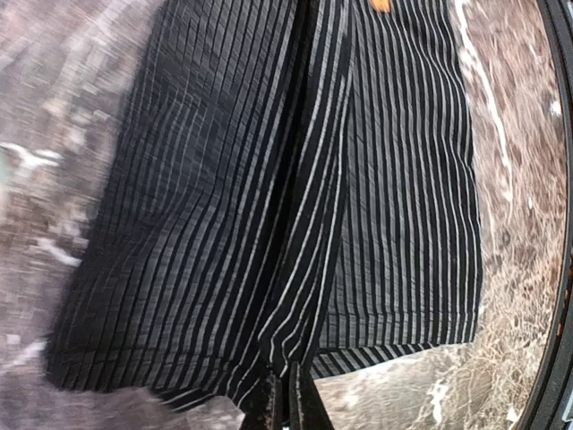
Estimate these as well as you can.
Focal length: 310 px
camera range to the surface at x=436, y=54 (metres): 0.154
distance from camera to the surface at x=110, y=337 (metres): 0.143
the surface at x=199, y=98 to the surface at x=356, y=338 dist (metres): 0.150
